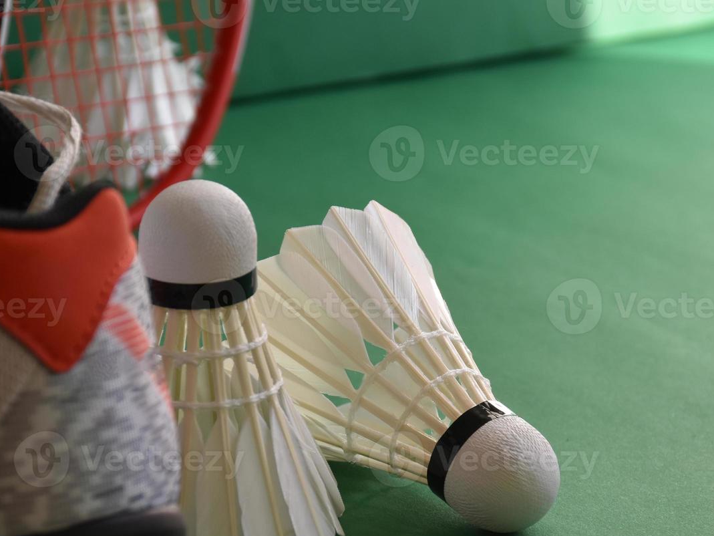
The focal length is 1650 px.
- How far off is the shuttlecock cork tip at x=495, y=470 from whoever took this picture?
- Roughly 366 millimetres.
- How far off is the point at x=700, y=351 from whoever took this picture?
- Roughly 483 millimetres.
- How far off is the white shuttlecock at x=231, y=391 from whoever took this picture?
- Roughly 363 millimetres.
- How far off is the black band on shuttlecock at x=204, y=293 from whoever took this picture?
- Roughly 349 millimetres.
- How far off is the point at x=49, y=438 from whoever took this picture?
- Roughly 286 millimetres.
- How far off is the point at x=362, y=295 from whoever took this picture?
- Roughly 386 millimetres.
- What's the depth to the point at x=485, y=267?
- About 544 millimetres.
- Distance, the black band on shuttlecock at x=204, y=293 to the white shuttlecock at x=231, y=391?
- Estimated: 26 millimetres.
